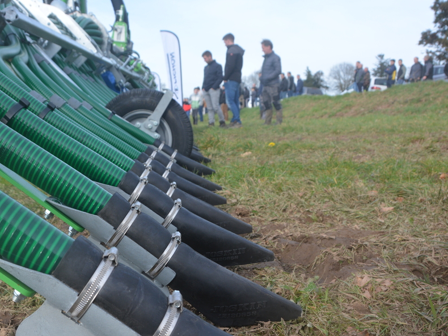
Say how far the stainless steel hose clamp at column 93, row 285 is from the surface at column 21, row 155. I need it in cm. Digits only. 21.3
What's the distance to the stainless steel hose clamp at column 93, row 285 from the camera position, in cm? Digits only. 33.8
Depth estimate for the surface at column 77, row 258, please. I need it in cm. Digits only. 34.6
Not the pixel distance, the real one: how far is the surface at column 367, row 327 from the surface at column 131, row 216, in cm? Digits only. 24.7
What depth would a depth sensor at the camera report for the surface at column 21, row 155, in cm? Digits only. 48.9
